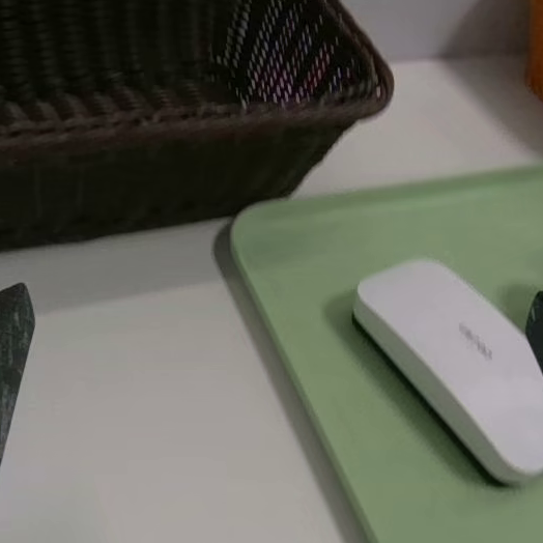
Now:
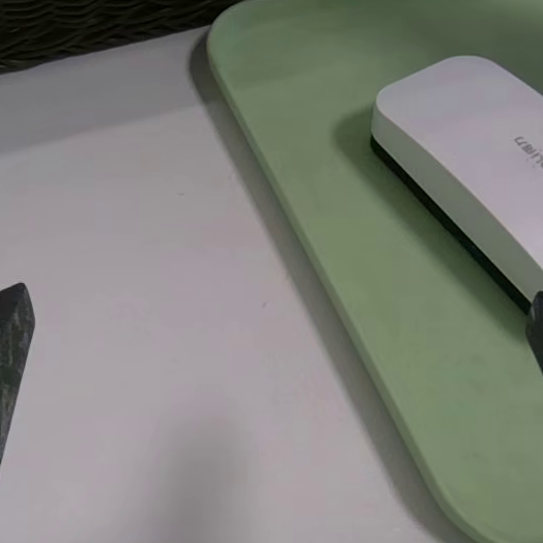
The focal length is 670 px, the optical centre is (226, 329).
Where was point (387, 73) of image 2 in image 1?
[365, 267]
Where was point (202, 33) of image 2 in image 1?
[225, 224]
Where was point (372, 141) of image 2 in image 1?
[353, 318]
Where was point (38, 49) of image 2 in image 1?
[99, 229]
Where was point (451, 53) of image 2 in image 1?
[413, 256]
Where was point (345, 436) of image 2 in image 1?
out of view
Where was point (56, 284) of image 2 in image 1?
[107, 412]
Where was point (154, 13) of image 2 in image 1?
[190, 210]
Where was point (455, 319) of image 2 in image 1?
[414, 459]
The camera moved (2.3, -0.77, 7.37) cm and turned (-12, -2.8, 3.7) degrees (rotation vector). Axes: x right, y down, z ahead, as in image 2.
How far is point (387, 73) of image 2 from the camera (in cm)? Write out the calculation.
Match in image 1: (365, 267)
Lens distortion: small
Without the rotation = (365, 267) rotated by (12, 2.8, -3.7) degrees = (397, 108)
Parallax in y = 108 − 73 = 35 px
Pixels from centre = 108 − 329 = -221 px
Depth = (focal length × move down − pixels from centre × move ahead) ÷ parallax = (670 × (-0.77) − (-221) × 7.37) ÷ 35 = (-515.9 − (-1628.77)) ÷ 35 = 1112.87 ÷ 35 = 31.8 cm
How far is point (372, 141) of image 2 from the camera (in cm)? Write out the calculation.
Match in image 1: (353, 318)
Lens distortion: small
Without the rotation = (353, 318) rotated by (12, 2.8, -3.7) degrees = (386, 165)
Parallax in y = 165 − 141 = 24 px
Pixels from centre = 165 − 329 = -164 px
Depth = (focal length × move down − pixels from centre × move ahead) ÷ parallax = (670 × (-0.77) − (-164) × 7.37) ÷ 24 = (-515.9 − (-1208.68)) ÷ 24 = 692.78 ÷ 24 = 28.9 cm
